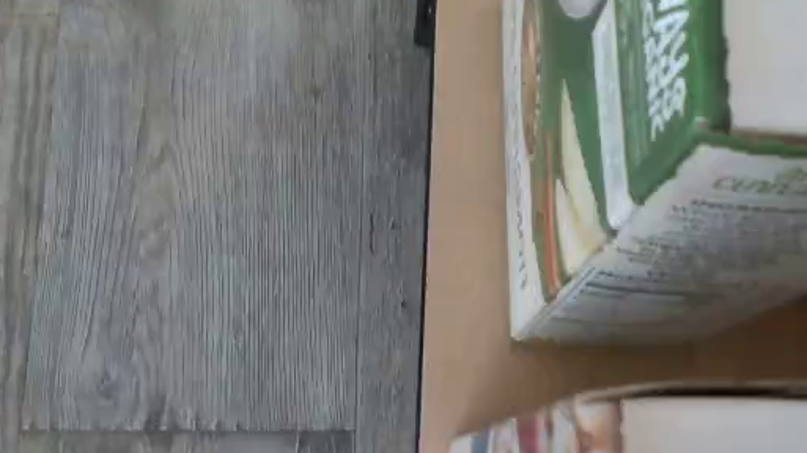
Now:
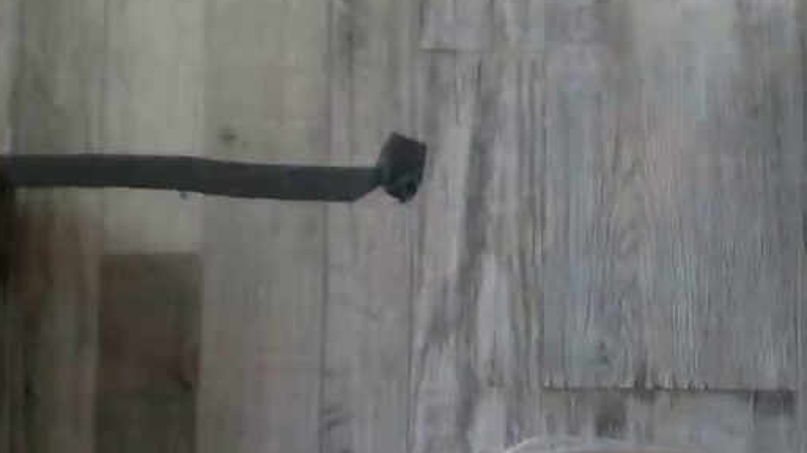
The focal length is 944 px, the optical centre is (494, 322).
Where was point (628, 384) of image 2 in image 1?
[137, 426]
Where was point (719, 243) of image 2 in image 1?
[266, 246]
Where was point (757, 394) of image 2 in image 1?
[304, 436]
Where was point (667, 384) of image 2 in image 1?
[189, 425]
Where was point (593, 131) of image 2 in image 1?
[114, 109]
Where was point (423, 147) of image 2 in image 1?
out of view
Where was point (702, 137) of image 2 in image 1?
[249, 120]
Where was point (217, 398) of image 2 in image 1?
out of view
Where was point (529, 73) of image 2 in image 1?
[37, 39]
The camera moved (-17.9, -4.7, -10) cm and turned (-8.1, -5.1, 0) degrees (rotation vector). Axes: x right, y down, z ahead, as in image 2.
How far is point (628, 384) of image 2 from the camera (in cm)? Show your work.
Same point in image 1: (137, 426)
Lens distortion: small
Without the rotation = (137, 426) rotated by (8.1, 5.1, 0) degrees = (232, 291)
Parallax in x = 232 - 628 = -396 px
Pixels from centre = 232 - 494 = -262 px
Depth = (focal length * move right - pixels from centre * move ahead) / parallax = (944 * (-17.9) - (-262) * (-10)) / (-396) = (-16897.6 - 2620) / (-396) = -19517.6 / (-396) = 49.3 cm
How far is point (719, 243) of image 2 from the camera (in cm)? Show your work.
Same point in image 1: (266, 246)
Lens distortion: small
Without the rotation = (266, 246) rotated by (8.1, 5.1, 0) degrees = (350, 112)
Parallax in x = 350 - 719 = -369 px
Pixels from centre = 350 - 494 = -144 px
Depth = (focal length * move right - pixels from centre * move ahead) / parallax = (944 * (-17.9) - (-144) * (-10)) / (-369) = (-16897.6 - 1440) / (-369) = -18337.6 / (-369) = 49.7 cm
